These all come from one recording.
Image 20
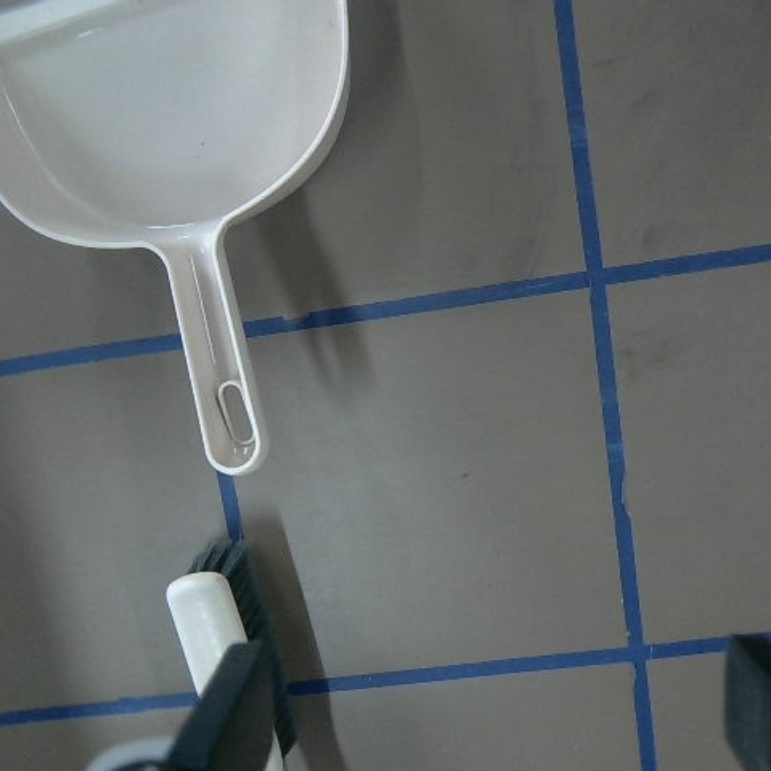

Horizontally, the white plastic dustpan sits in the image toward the left.
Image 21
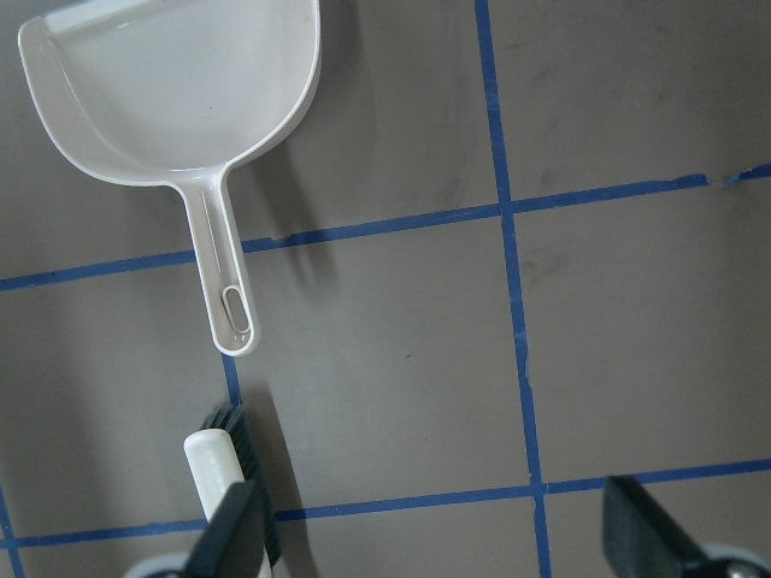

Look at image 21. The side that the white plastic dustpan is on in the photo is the left.
